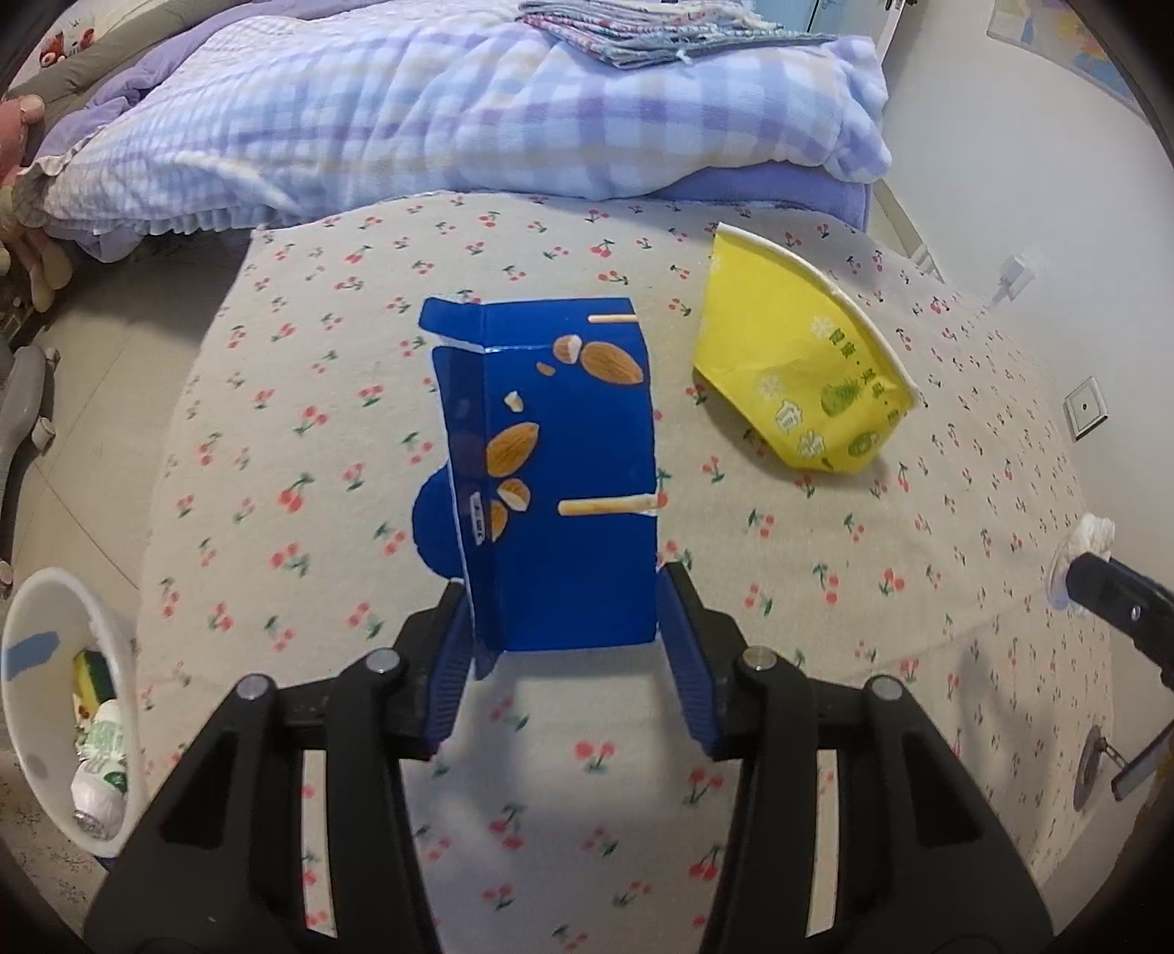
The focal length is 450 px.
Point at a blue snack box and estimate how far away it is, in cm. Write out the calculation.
Position in the image: (558, 470)
Endpoints: (449, 488), (656, 477)
Apparent size = sqrt((656 - 449)^2 + (488 - 477)^2) = 207 px
True size ≈ 5.6 cm
Distance = focal length * true size / apparent size = 450 * 5.6 / 207 = 12.2 cm
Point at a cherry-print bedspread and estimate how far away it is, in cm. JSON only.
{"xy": [844, 660], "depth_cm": 15.2}
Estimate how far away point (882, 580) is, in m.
0.171
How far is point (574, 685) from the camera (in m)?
0.143
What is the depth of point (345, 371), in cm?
19.5
